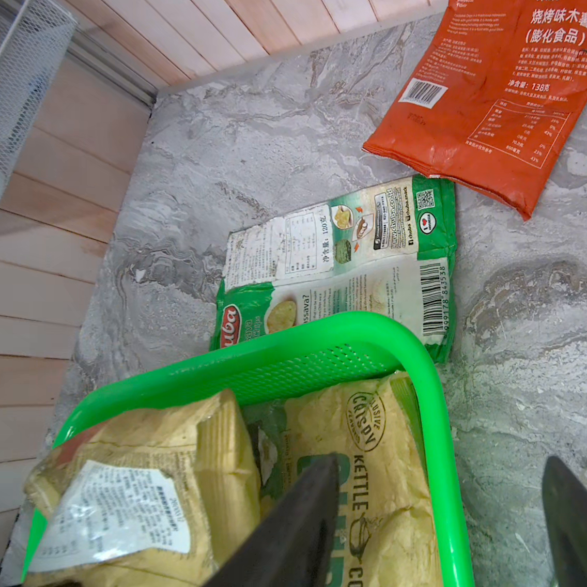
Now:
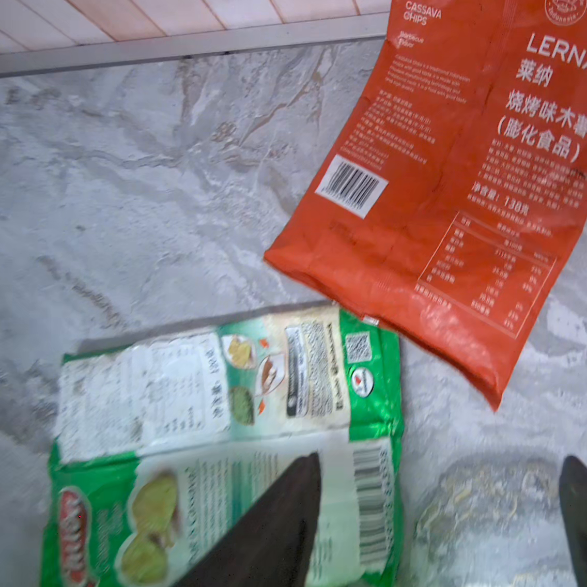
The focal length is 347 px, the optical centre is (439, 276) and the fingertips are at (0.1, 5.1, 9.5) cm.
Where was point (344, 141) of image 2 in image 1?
[418, 70]
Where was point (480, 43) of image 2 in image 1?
out of view
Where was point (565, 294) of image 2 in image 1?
[581, 145]
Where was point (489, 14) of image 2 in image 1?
out of view
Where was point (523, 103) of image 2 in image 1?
[543, 15]
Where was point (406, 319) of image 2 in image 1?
[459, 166]
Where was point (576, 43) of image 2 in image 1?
out of view
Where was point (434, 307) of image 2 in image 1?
[479, 154]
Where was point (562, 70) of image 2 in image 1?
out of view
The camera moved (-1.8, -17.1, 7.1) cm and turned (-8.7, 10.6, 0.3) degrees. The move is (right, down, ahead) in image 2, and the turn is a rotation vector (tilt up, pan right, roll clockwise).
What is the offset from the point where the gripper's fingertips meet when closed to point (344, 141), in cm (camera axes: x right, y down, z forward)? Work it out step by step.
Match in image 1: (418, 70)
Lens distortion: small, but non-square pixels can throw off triangulation
Depth ≈ 26.5 cm
Right of the camera ≈ -7.2 cm
Down from the camera ≈ -9.6 cm
From the fingertips = (right, down, depth) - fingertips = (-7.2, -9.6, 26.5) - (0.1, 5.1, 9.5) = (-7.3, -14.7, 17.0) cm
Would the fingertips close on that exact spot? no
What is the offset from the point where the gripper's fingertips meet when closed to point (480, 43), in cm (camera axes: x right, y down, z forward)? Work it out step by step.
Match in image 1: out of view, so can't triangulate
Depth ≈ 24.2 cm
Right of the camera ≈ 2.9 cm
Down from the camera ≈ -15.1 cm
From the fingertips = (right, down, depth) - fingertips = (2.9, -15.1, 24.2) - (0.1, 5.1, 9.5) = (2.8, -20.2, 14.7) cm
Would the fingertips close on that exact spot? no
